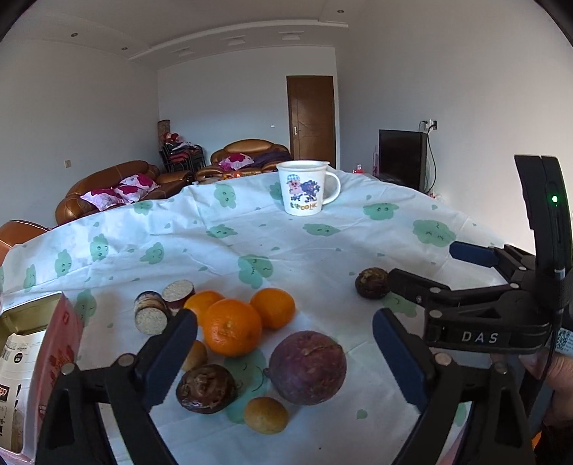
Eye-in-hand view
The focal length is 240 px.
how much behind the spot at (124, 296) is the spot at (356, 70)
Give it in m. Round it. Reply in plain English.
Approximately 2.5 m.
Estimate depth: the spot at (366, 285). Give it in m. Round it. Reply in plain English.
Approximately 0.2 m.
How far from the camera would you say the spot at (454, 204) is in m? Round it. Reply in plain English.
Around 1.3 m.
